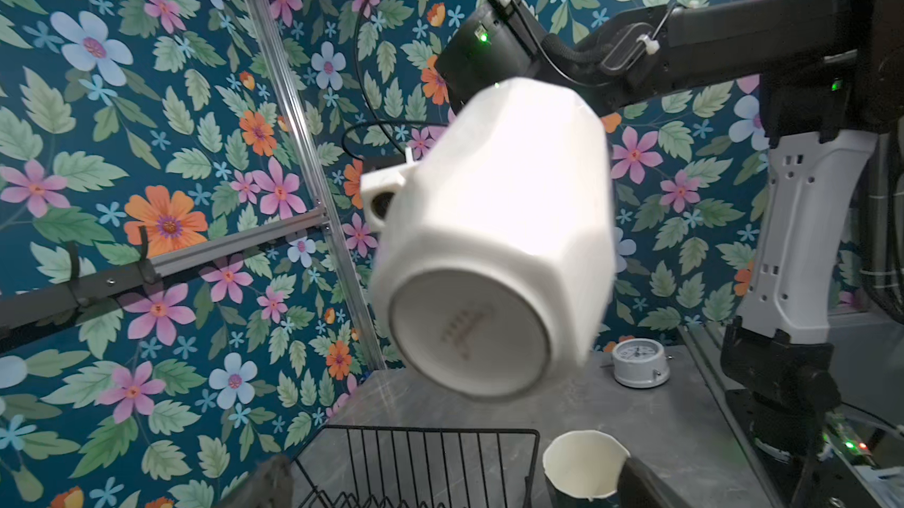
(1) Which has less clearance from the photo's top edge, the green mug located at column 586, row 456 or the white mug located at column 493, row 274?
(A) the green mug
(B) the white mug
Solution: (B) the white mug
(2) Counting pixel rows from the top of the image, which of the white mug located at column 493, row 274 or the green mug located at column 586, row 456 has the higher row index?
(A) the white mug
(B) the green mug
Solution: (B) the green mug
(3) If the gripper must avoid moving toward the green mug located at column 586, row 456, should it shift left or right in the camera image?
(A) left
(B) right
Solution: (A) left
